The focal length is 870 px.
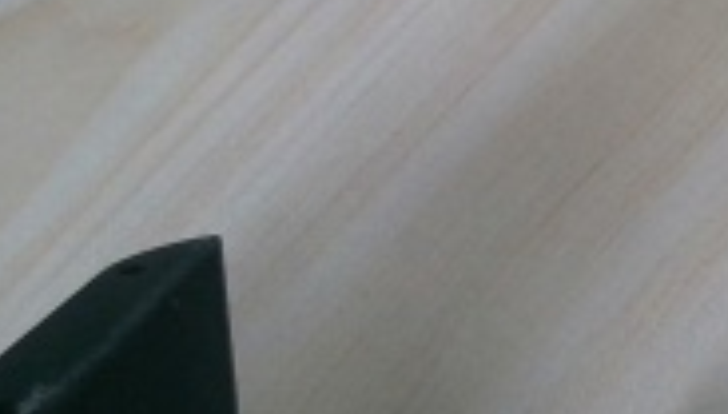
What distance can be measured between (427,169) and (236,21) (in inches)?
1.74

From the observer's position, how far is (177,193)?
0.476 feet

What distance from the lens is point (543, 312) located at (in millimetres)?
132

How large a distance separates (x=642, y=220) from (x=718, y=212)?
0.013 meters

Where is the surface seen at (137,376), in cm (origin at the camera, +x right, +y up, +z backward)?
(-1.9, -1.5, -8.0)

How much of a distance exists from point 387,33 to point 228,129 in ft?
0.106

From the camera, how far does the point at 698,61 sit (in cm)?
14.9

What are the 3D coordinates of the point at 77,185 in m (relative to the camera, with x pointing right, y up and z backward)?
(-0.044, 0.003, -0.147)

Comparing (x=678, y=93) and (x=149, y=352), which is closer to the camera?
(x=149, y=352)

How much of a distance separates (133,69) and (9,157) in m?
0.024

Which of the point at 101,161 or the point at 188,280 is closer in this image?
the point at 188,280

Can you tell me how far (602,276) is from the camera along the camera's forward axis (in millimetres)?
133

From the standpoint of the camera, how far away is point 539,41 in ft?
0.501

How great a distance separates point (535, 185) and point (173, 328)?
0.241ft

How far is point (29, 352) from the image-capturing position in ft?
0.250

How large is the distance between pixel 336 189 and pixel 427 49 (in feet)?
0.102

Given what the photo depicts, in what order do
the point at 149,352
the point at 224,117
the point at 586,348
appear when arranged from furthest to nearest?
the point at 224,117
the point at 586,348
the point at 149,352

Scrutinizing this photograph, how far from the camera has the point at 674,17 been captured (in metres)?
0.153

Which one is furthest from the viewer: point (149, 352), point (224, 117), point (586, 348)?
point (224, 117)

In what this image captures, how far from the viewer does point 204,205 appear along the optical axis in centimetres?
14.4

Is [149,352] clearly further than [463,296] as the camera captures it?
No

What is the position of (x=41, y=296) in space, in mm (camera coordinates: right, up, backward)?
(-47, -14, -140)

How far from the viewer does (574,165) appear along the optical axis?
0.466 feet
